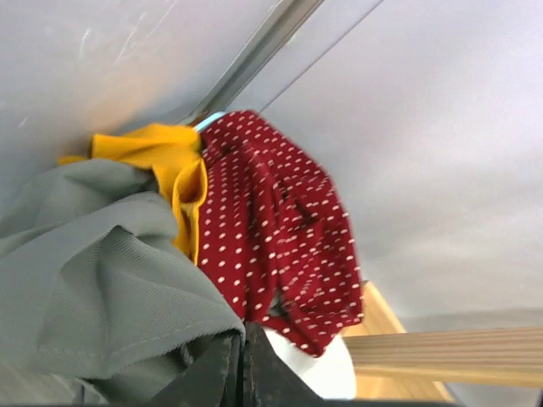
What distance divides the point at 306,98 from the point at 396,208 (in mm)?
196

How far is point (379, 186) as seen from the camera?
533 millimetres

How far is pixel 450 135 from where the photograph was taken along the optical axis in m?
0.439

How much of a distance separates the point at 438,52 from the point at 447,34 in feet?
0.064

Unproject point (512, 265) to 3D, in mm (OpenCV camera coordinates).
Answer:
(294, 76, 478)

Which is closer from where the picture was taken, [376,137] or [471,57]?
[471,57]

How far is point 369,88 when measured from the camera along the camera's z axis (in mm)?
459

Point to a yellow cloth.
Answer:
[168,160]

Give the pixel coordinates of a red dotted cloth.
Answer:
(278, 221)

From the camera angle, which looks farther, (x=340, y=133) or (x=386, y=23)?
(x=340, y=133)

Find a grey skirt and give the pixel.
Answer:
(68, 282)

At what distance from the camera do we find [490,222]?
0.470 meters

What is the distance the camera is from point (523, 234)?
1.487ft

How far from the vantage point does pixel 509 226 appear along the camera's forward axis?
1.506ft

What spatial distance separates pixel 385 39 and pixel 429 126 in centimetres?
11.1

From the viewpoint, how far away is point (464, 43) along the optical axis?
0.375 m

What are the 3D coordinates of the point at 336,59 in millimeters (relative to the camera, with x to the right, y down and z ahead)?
(77, -172, 456)

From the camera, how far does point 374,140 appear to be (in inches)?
19.56

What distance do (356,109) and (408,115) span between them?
63 millimetres
